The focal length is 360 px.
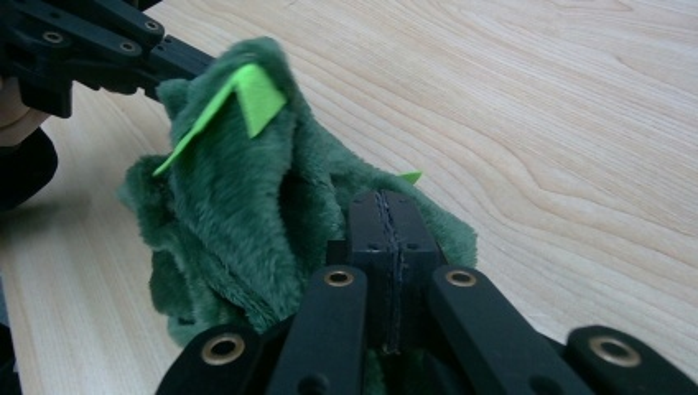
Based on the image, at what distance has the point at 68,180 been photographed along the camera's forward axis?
26.2 cm

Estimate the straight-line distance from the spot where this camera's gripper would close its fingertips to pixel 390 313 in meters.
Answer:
0.037

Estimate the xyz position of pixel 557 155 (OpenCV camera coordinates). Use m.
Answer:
(0.108, -0.022, 0.184)

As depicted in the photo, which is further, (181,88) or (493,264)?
(493,264)

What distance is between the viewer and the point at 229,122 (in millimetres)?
121

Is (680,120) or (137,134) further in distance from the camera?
(137,134)

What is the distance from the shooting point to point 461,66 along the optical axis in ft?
0.786

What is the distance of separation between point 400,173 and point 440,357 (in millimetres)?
140

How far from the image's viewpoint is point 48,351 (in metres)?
0.183

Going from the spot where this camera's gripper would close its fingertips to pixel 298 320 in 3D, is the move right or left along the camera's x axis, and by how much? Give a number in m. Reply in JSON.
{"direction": "left", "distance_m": 0.017}

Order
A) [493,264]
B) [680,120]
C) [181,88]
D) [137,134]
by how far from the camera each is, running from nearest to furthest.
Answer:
[181,88] < [493,264] < [680,120] < [137,134]

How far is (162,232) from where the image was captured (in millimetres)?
122

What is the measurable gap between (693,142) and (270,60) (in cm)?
20.3

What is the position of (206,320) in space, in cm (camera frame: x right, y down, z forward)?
(-4.7, 4.1, 11.8)

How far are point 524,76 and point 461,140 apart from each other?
65 mm

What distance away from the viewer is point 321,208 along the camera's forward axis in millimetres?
117

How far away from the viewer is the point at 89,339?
182mm

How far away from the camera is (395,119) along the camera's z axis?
0.224 meters

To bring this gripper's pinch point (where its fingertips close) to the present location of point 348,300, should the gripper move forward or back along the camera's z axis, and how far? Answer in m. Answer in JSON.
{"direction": "back", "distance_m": 0.049}

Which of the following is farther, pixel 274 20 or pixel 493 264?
pixel 274 20

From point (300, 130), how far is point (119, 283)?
0.506 feet

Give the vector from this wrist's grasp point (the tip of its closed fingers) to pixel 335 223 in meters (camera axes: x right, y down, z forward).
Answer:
(-0.013, 0.002, 0.003)

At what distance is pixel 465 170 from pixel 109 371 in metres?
0.203

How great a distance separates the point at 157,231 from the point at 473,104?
18.4cm

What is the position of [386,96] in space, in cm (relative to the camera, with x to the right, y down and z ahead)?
(2.5, -6.7, 23.8)

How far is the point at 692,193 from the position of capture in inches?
6.24

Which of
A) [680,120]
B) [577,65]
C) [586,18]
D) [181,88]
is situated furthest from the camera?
[586,18]
